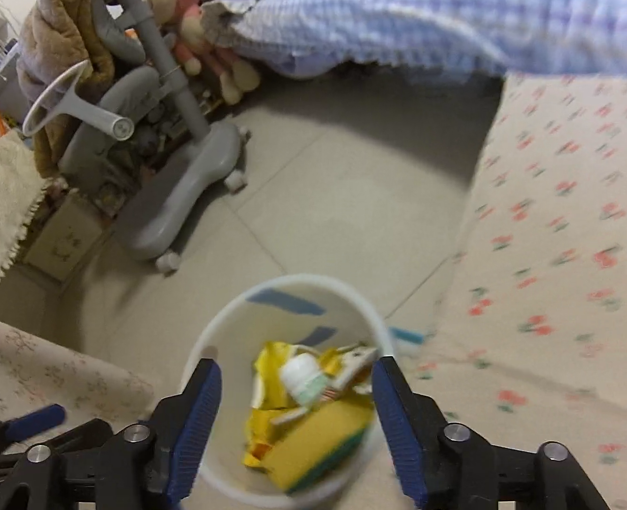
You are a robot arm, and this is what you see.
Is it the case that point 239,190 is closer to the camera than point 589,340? no
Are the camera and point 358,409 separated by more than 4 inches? yes
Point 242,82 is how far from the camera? 52.2 inches
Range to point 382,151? 32.4 inches
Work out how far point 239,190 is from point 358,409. 36.4 inches
